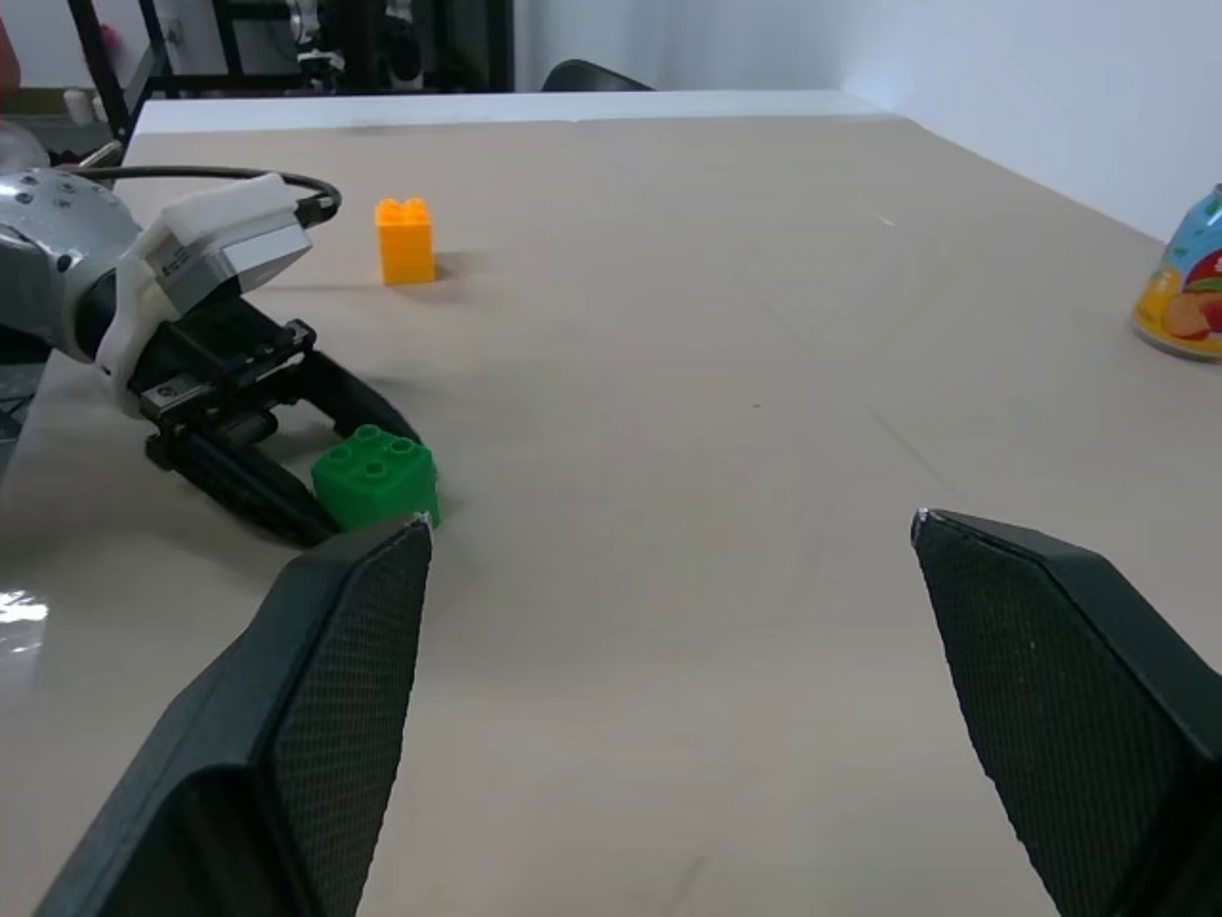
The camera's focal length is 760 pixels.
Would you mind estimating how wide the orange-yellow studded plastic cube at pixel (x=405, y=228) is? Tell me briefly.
About 3 cm, judging by the image.
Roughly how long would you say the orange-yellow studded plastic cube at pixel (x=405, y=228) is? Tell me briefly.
Looks like 5 cm.
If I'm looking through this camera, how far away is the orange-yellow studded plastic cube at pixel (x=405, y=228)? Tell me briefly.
It's about 45 cm away.
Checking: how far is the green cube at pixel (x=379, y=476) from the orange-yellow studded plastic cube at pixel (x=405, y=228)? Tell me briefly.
Around 23 cm.
